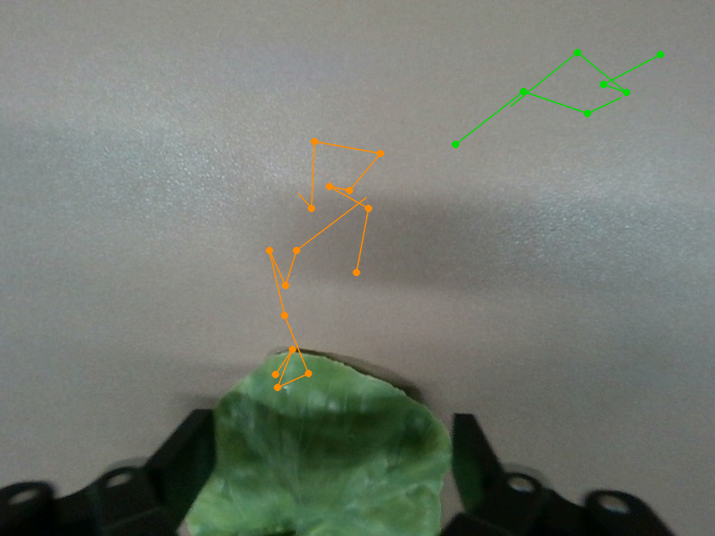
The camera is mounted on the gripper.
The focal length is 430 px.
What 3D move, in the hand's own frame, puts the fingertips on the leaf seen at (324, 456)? 0.2 centimetres left, 0.1 centimetres down, 1.4 centimetres back
